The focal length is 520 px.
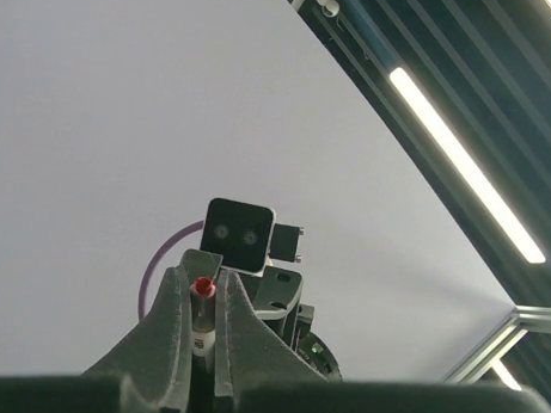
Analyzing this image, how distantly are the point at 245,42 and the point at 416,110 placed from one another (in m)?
1.578

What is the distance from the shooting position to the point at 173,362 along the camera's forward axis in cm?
8.0

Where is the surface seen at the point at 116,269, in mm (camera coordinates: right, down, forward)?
(-252, 99, 787)

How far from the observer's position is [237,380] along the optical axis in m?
0.073

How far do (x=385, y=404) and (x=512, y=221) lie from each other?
8.387ft

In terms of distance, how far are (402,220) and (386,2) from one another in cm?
148.6

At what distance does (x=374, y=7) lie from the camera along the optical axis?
2.228 m

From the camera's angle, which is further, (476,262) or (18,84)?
(476,262)

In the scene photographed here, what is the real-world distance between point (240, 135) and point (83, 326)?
1.324 feet

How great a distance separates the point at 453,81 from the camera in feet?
7.048

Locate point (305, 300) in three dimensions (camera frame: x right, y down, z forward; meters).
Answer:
(0.046, 0.153, 0.847)

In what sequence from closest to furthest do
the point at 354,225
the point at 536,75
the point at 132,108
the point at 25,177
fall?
the point at 25,177
the point at 132,108
the point at 354,225
the point at 536,75

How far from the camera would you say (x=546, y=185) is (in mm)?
2151

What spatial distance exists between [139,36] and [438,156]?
2010mm

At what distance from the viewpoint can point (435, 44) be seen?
2.156m

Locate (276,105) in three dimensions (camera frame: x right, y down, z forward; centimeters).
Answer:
(-0.1, -17.5, 90.2)

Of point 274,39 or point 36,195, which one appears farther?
point 274,39

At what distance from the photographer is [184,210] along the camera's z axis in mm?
832

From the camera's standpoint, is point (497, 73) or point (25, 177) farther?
point (497, 73)

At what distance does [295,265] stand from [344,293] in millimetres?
95

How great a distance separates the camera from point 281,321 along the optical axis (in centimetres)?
24.5

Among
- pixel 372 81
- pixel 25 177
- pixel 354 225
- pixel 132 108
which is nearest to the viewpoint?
pixel 25 177

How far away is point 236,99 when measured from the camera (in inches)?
34.81
